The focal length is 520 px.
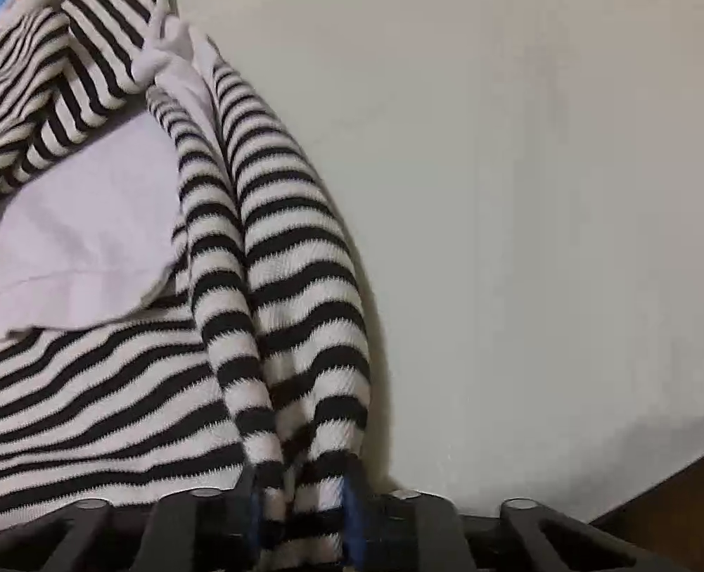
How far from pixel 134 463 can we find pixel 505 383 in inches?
5.55

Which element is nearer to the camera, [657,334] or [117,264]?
[657,334]

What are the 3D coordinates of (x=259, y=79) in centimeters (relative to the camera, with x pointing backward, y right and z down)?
(-27.6, -4.9, -11.6)

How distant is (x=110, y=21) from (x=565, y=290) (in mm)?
342

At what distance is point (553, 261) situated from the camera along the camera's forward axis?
19.1 cm

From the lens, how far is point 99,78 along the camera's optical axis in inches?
11.51

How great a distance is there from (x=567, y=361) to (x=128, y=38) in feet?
1.072

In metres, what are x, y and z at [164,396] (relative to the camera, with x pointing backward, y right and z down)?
(-0.190, -0.072, 0.042)

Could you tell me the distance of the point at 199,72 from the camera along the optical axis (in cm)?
28.4

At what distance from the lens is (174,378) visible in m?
0.193

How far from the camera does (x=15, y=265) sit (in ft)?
0.814

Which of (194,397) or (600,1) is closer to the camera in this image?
(194,397)

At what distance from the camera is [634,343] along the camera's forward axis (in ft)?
0.557

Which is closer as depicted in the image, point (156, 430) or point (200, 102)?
point (156, 430)

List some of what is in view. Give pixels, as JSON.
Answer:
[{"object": "sleeve", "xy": [302, 550]}]

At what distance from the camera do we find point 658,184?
0.196m

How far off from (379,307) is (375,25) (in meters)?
0.178

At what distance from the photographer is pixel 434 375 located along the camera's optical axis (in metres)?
0.181
